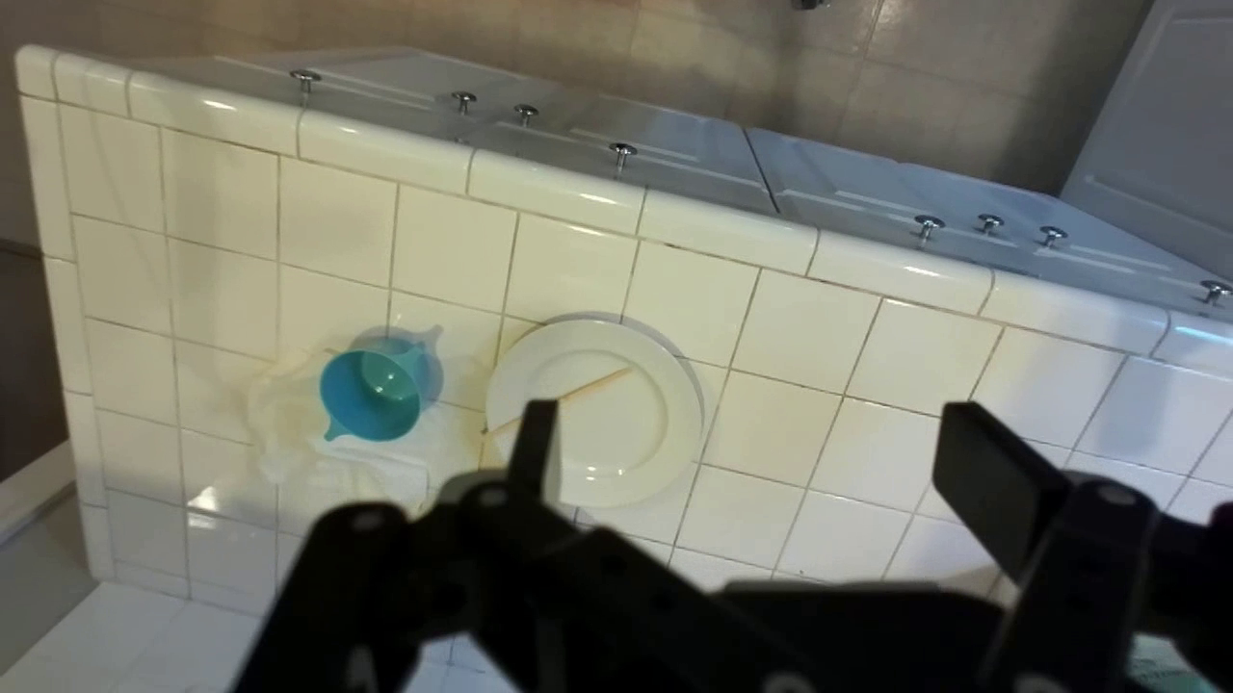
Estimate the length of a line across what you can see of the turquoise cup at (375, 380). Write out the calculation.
True size ≈ 10.1 cm
Edge pixels: (375, 338), (375, 441)
Apparent size = 441 − 338 = 103 px
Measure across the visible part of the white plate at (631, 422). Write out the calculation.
True size ≈ 20.7 cm
Edge pixels: (525, 336), (671, 481)
Apparent size = √((671 − 525)² + (481 − 336)²) = 206 px
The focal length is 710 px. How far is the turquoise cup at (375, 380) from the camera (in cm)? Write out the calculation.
Distance from the camera = focal length × true size ÷ apparent size = 710 × 10.1 ÷ 103 = 69.6 cm
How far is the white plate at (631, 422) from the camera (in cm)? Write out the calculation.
Distance from the camera = focal length × true size ÷ apparent size = 710 × 20.7 ÷ 206 = 71.3 cm
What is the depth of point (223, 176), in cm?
65.2
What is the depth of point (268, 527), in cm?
83.1
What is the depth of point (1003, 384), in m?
0.651
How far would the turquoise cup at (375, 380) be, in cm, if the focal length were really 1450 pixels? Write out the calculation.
Distance from the camera = focal length × true size ÷ apparent size = 1450 × 10.1 ÷ 103 = 142.2 cm
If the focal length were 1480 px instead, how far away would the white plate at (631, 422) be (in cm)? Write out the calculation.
Distance from the camera = focal length × true size ÷ apparent size = 1480 × 20.7 ÷ 206 = 148.7 cm
